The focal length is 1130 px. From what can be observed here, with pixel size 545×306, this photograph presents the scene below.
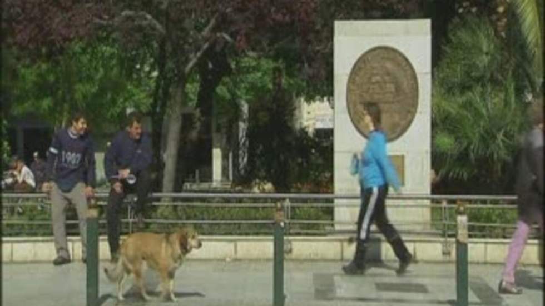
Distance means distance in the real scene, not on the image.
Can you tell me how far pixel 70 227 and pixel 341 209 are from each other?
352cm

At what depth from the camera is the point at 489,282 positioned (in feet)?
40.5

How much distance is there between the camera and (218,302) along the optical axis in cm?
1072

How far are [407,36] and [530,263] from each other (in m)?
3.28

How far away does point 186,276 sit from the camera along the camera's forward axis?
12.6 meters

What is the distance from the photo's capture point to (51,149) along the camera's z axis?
44.3ft

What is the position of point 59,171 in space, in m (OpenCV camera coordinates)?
(-2.53, 0.22, 13.38)

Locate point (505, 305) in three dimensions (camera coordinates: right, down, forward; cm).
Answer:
(223, 145, 1074)

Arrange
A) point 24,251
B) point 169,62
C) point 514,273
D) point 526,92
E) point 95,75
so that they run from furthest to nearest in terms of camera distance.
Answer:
point 95,75 → point 169,62 → point 526,92 → point 24,251 → point 514,273

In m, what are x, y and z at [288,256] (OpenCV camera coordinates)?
(0.20, 1.29, 13.96)

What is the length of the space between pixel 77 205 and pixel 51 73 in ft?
57.0

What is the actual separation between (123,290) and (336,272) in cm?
286

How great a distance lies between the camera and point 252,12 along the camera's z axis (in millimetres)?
15711

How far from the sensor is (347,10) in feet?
57.6

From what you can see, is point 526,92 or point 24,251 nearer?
point 24,251

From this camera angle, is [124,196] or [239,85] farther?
[239,85]

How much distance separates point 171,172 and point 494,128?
500 cm

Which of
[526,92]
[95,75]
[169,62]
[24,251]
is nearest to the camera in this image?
[24,251]

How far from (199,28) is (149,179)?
4892 mm

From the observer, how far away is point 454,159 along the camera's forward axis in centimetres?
1720

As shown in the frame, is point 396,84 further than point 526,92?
No

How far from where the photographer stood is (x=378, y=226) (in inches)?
483

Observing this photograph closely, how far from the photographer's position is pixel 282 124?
23953mm
